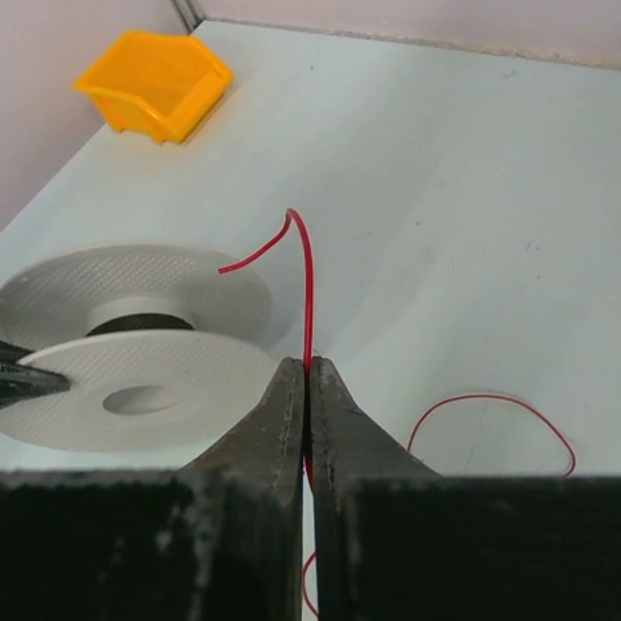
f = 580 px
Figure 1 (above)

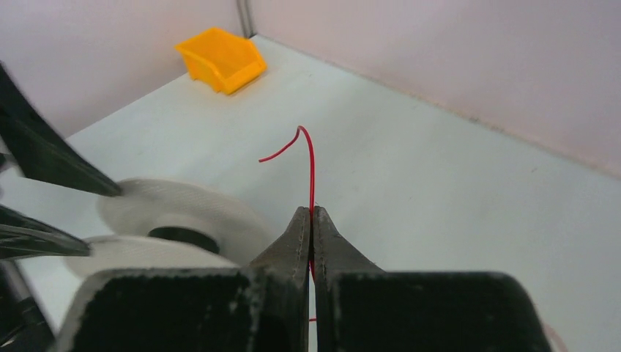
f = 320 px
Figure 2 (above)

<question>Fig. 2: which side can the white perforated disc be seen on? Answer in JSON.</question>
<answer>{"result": "left"}</answer>
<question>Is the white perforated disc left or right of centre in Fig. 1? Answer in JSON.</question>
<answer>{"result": "left"}</answer>
